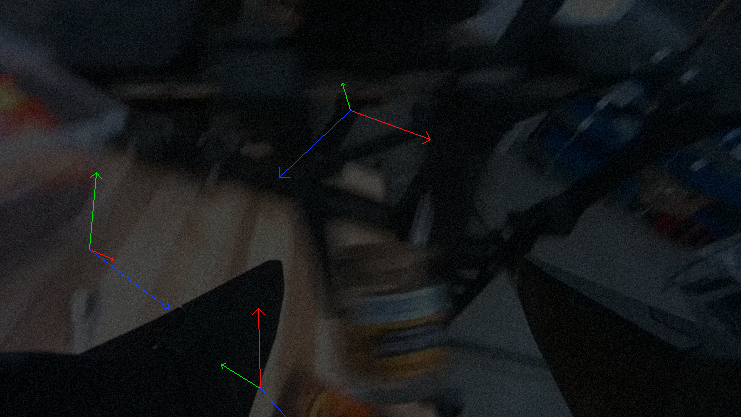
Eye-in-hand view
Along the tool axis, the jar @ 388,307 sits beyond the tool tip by 0.9 cm.
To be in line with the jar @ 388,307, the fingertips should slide 0.5 cm left.
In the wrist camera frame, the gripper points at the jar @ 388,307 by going down.
